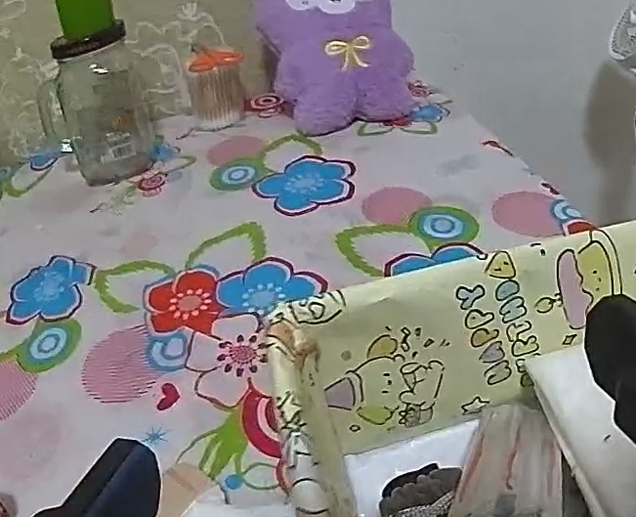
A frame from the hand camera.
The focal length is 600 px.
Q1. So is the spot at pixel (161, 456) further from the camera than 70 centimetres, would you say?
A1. no

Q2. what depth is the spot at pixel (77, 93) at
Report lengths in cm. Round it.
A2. The distance from the camera to the spot at pixel (77, 93) is 50 centimetres.

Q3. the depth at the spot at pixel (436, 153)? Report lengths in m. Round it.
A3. The range from the camera to the spot at pixel (436, 153) is 0.51 metres.

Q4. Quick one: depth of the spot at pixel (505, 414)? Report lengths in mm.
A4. The depth of the spot at pixel (505, 414) is 227 millimetres.

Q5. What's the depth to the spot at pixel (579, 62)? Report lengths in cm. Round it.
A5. In camera coordinates, the spot at pixel (579, 62) has a depth of 76 centimetres.

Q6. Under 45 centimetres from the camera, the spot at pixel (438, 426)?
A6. yes

